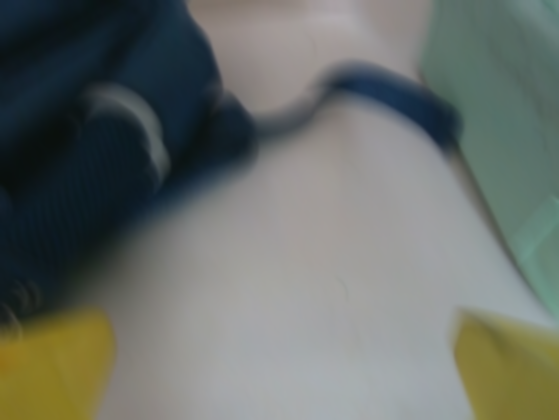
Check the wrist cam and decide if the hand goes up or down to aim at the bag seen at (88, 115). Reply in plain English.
Up from the camera's view.
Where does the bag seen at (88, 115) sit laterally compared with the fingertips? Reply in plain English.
Something like 8.6 cm left.
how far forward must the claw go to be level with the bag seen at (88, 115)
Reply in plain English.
8.4 cm along the approach axis.
